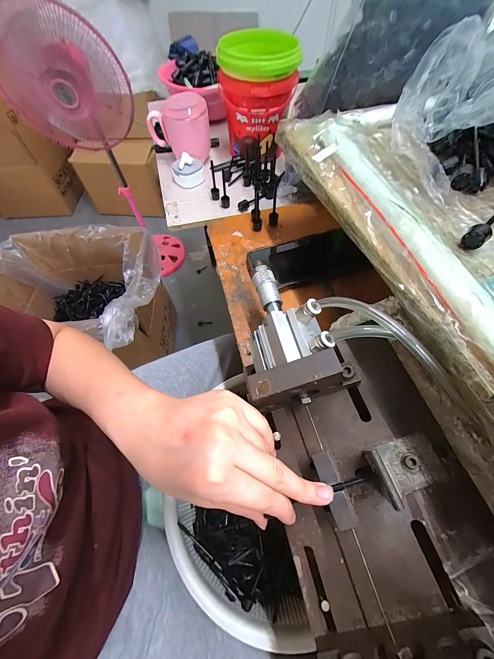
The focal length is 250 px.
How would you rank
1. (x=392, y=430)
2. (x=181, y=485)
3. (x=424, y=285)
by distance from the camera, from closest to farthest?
1. (x=181, y=485)
2. (x=424, y=285)
3. (x=392, y=430)

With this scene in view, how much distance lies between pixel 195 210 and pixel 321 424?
0.40 m

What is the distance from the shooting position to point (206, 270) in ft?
4.28

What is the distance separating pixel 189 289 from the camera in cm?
126.1

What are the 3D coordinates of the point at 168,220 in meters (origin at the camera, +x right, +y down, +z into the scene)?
(-0.134, -0.186, 0.435)

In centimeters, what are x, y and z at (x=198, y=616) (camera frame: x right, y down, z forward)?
(-6.1, 36.2, 32.1)

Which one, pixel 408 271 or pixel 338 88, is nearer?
pixel 408 271

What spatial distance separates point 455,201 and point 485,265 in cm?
7.5

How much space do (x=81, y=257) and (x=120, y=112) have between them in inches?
20.36

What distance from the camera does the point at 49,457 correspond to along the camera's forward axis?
199 millimetres

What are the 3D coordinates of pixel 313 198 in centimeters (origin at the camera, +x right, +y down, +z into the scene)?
(11.3, -22.4, 43.5)

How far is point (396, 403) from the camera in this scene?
0.722 feet

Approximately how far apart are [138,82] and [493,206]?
1527 mm

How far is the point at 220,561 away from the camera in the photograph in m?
0.37

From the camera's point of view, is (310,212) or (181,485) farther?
(310,212)

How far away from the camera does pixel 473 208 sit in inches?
8.80

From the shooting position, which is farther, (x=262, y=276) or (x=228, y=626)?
(x=228, y=626)

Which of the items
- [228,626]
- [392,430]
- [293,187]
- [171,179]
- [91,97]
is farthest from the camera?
[91,97]

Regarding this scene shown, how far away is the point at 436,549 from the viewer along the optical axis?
0.591ft

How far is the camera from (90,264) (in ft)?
3.06

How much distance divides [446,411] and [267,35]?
2.045 ft

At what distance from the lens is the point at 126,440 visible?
0.592 ft

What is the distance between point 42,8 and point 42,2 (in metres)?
0.01
